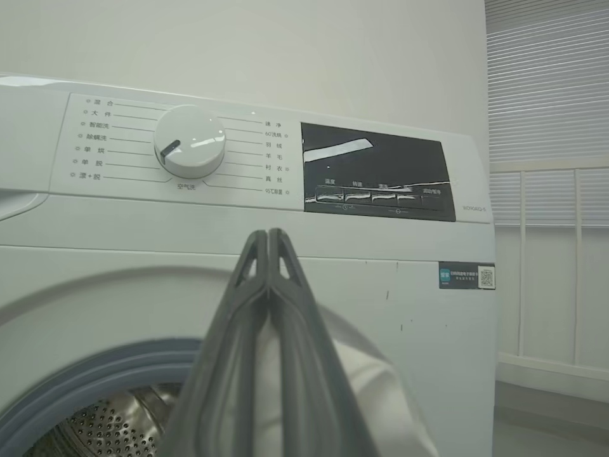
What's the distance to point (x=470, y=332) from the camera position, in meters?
It's roughly 0.313m from the lens.
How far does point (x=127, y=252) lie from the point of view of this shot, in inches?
I'd say 8.6in.
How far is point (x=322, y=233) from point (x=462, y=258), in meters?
~0.145m
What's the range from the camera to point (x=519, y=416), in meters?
Estimated at 1.344m.
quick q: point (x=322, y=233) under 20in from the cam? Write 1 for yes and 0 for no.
1
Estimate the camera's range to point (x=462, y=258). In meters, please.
It's roughly 0.314m from the lens.
